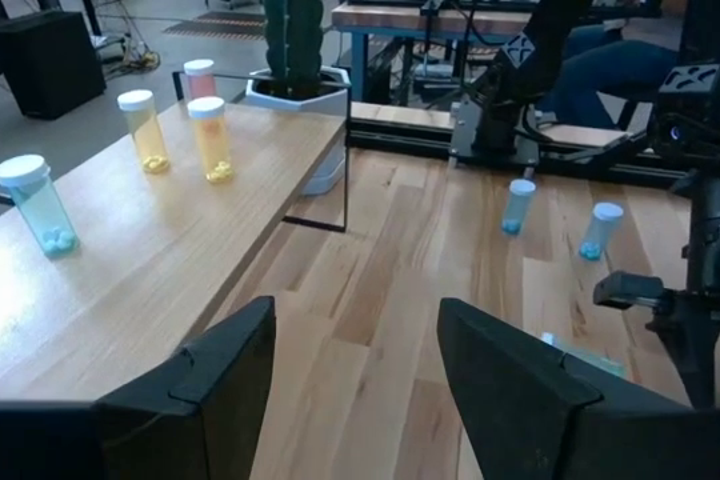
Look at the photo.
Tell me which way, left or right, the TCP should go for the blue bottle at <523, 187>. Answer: right
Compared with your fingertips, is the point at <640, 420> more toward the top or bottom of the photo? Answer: Bottom.
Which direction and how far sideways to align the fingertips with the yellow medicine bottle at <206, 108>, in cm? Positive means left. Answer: +9.7
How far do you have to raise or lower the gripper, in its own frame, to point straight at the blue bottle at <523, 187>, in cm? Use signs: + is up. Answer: -5.1
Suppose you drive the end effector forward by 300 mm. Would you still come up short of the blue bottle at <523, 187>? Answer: Yes.
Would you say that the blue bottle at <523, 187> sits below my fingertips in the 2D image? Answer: No.
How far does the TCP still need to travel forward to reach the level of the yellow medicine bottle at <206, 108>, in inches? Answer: 9.0
